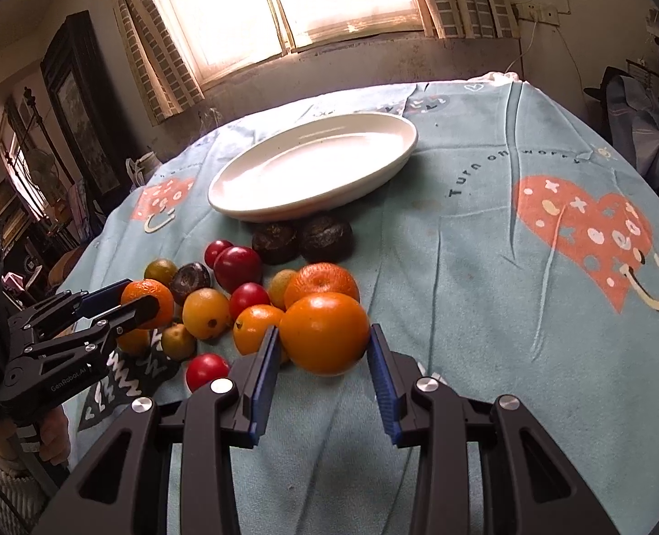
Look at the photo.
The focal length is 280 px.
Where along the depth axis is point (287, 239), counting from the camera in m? Measured from the camera, point (287, 239) is 0.228 m away.
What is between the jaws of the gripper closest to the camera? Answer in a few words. A round orange fruit.
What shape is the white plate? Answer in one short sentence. The white plate looks oval.
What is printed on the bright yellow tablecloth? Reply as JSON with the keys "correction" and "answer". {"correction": "The tablecloth is light blue, not bright yellow.", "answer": "It has orange-pink heart shapes and some lettering printed on it."}
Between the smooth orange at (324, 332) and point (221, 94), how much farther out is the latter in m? Point (221, 94) is more remote from the camera than the smooth orange at (324, 332) by 0.949 m.
